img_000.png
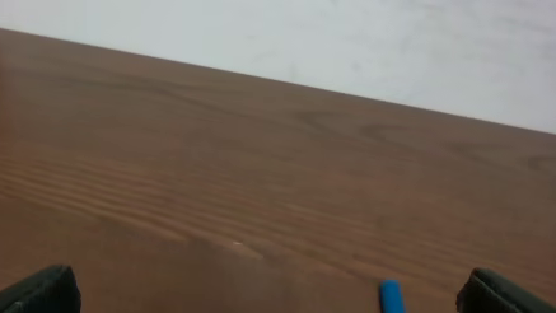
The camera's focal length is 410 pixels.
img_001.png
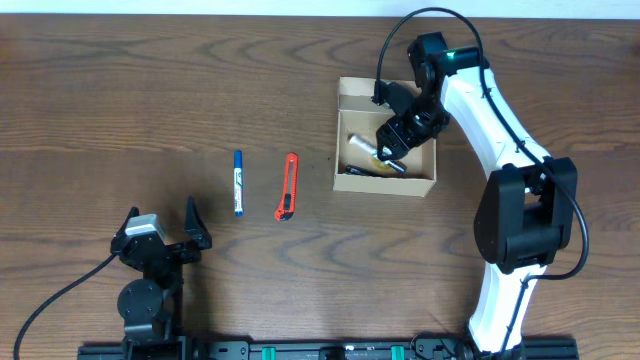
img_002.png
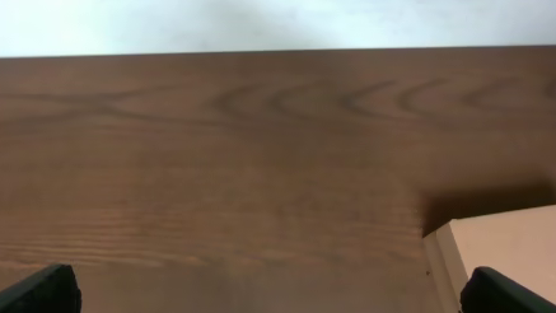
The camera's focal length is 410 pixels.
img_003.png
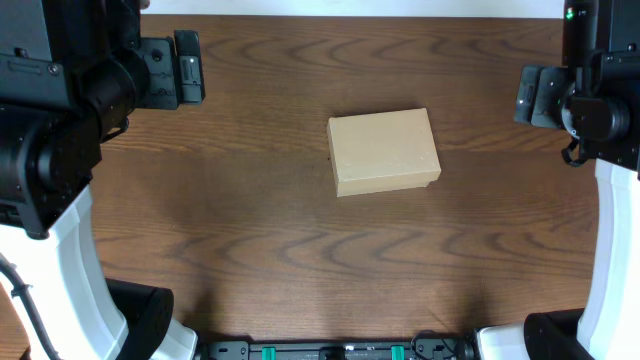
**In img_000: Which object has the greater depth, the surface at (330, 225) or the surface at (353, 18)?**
the surface at (353, 18)

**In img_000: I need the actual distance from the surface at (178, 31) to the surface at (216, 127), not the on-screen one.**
approx. 216 mm

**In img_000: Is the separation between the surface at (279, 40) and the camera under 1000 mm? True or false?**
true

